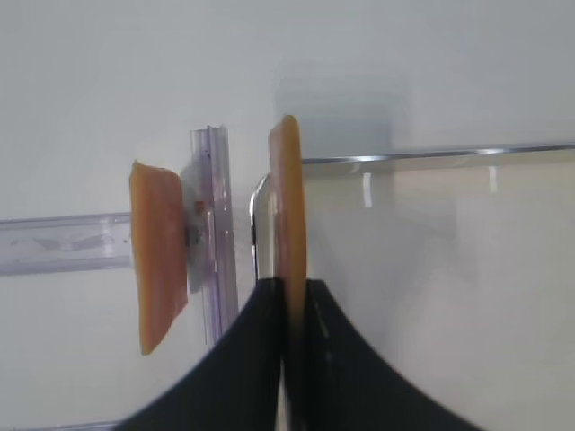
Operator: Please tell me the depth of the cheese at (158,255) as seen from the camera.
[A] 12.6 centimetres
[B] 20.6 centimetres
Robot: B
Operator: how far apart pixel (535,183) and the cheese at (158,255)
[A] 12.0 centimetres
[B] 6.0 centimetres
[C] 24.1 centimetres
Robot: C
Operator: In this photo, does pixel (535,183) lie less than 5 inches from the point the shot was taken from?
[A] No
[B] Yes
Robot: A
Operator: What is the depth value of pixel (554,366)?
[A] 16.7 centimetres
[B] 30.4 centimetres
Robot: B
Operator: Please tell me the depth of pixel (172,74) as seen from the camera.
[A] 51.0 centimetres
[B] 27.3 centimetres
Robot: B
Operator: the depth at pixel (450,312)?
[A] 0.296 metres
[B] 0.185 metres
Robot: A
